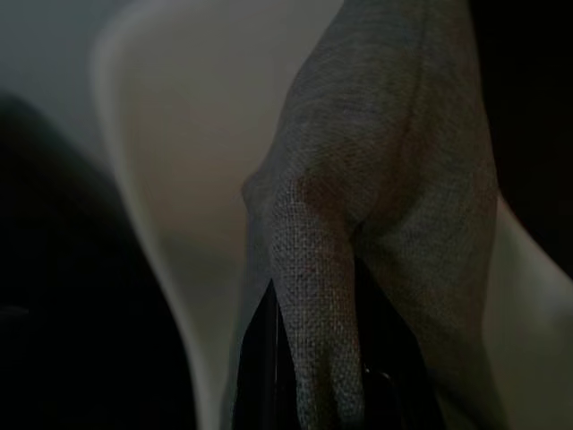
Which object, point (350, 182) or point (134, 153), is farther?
point (134, 153)

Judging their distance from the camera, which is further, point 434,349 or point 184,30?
point 184,30

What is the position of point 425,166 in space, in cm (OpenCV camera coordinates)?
(4.2, -1.2, 10.9)

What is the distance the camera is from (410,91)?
10.6 centimetres

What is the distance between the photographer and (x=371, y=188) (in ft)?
0.320

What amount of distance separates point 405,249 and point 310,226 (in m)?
0.046

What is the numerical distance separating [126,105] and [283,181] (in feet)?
0.855

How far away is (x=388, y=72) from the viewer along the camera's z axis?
108 millimetres

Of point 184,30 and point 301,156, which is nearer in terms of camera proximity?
point 301,156

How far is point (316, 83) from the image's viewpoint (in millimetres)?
113

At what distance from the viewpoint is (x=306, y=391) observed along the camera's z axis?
6.3cm

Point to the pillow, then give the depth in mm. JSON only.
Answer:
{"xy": [376, 180], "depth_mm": 98}

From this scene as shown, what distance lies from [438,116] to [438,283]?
51mm

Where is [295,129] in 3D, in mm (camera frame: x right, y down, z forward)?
(3, -22, 102)

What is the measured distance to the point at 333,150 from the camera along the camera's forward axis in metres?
0.095

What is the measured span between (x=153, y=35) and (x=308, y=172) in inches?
10.11

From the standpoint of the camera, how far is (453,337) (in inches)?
4.16

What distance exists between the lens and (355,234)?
102 mm
